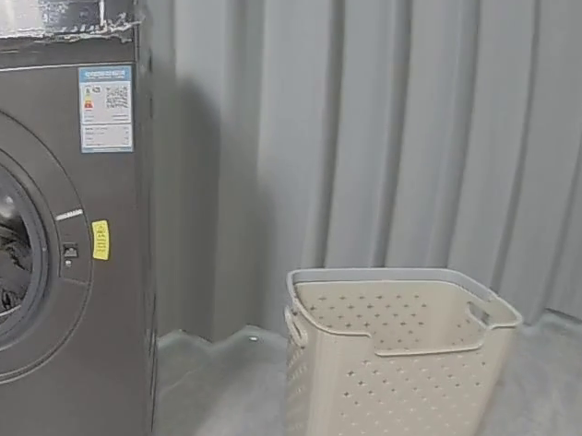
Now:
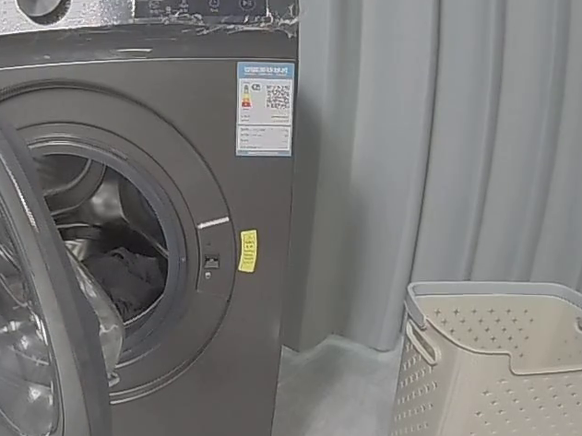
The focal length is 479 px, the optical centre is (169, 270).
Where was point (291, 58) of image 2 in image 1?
[128, 61]
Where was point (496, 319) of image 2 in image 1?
[387, 305]
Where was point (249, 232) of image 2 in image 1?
[100, 223]
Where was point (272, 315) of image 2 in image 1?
[134, 302]
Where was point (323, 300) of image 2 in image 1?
[234, 292]
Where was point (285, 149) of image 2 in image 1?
[127, 145]
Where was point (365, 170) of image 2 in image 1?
[270, 164]
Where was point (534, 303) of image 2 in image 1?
[427, 289]
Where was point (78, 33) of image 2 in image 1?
out of view
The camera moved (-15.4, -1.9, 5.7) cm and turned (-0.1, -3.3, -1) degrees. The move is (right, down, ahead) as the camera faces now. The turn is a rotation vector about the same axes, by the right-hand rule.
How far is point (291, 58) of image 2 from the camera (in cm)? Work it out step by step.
In image 1: (128, 61)
Lens distortion: too large to triangulate
Estimated depth ≈ 51.3 cm
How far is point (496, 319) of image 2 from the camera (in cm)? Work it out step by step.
In image 1: (387, 305)
Lens distortion: too large to triangulate
Estimated depth ≈ 82.8 cm
